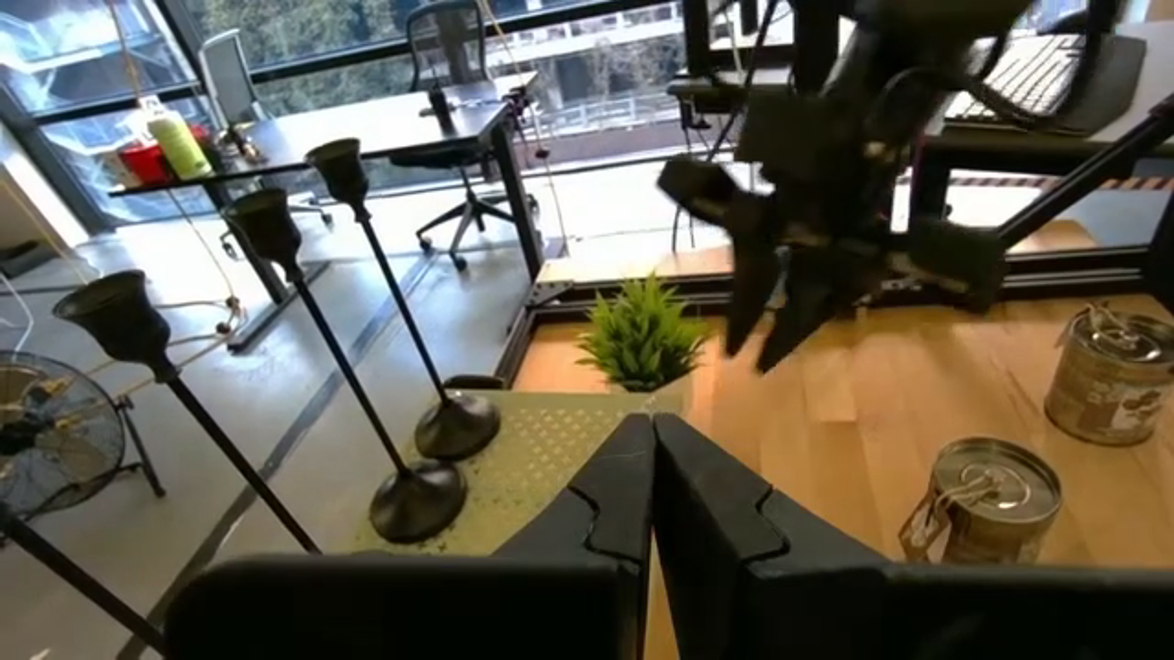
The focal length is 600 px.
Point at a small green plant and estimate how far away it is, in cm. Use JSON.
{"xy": [642, 341], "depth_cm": 55.3}
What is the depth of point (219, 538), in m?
1.83
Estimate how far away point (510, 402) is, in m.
0.50
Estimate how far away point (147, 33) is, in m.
3.65
